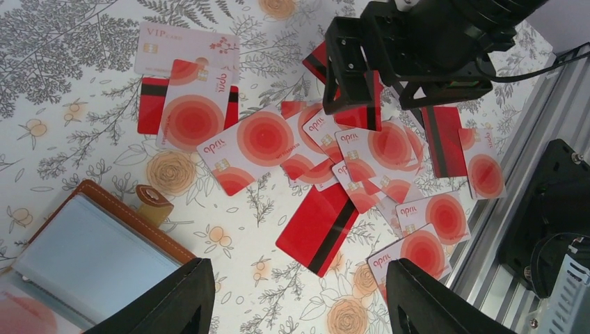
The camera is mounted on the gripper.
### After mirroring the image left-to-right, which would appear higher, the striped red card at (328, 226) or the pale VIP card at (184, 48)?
the pale VIP card

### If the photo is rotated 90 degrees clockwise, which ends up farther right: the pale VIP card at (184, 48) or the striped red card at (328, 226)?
the pale VIP card

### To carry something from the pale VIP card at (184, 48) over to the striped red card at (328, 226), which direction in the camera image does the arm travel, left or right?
right

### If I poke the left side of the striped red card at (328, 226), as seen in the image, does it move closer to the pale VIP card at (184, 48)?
no

